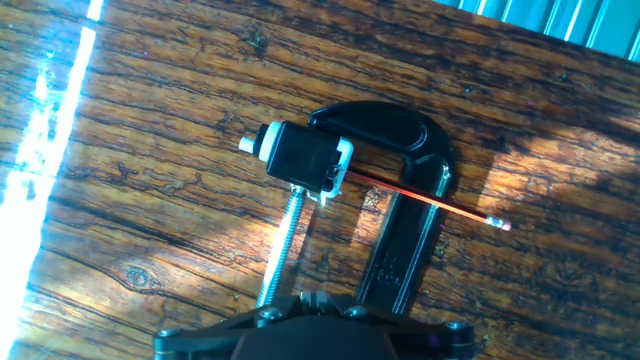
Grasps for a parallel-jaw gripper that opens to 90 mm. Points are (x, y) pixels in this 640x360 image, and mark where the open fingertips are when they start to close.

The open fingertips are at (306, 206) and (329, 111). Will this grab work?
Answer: Yes

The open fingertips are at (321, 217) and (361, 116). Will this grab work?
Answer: Yes

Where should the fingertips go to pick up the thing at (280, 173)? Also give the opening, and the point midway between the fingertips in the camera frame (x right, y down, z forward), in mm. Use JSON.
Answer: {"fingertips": [[290, 194], [314, 113]], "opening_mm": 66, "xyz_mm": [-16, -17, 350]}

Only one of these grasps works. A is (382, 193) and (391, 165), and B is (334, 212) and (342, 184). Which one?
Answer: A

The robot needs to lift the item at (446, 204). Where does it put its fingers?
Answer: [[416, 208], [429, 175]]

